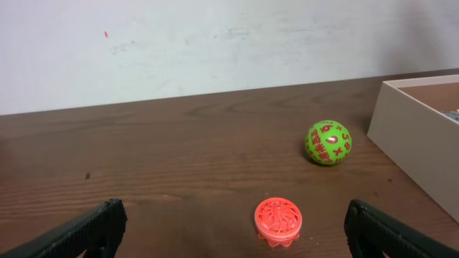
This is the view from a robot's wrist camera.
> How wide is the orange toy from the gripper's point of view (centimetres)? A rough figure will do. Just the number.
5
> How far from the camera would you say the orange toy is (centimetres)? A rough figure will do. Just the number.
26
